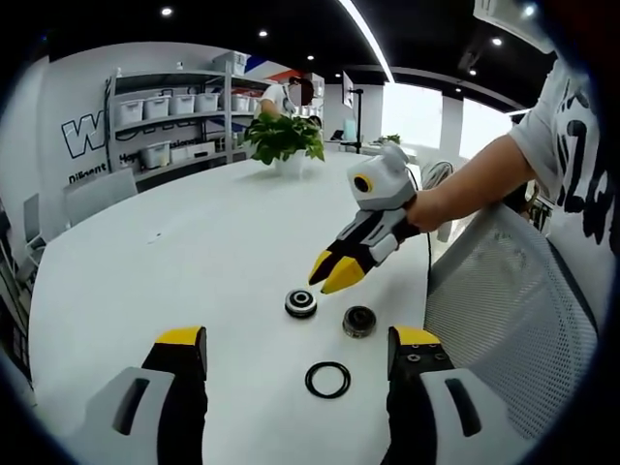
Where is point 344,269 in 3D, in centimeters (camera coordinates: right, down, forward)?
(4.1, 3.6, 21.2)

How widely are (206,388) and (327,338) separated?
15.8 cm

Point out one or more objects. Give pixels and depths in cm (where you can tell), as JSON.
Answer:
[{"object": "bare metal wheel", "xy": [359, 321], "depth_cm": 23.2}, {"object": "loose black rubber ring", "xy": [328, 379]}]

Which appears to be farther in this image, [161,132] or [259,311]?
[161,132]

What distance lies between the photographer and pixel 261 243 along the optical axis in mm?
416

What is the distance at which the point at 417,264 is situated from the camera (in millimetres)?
360

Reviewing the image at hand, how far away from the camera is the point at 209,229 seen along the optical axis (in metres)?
0.46

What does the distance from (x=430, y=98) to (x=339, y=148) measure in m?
4.17

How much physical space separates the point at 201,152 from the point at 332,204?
229.5 centimetres

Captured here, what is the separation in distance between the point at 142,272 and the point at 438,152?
5825mm

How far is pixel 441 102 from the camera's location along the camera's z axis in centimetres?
357.3

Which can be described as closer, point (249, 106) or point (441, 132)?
point (249, 106)

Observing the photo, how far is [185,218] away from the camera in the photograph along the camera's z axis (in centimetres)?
51.5

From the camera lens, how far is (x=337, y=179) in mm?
883

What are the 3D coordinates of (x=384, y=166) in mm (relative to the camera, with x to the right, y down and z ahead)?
(94, -83, 224)

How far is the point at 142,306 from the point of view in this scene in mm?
238

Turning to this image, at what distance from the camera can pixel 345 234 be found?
10.70 inches

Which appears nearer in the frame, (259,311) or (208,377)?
(208,377)
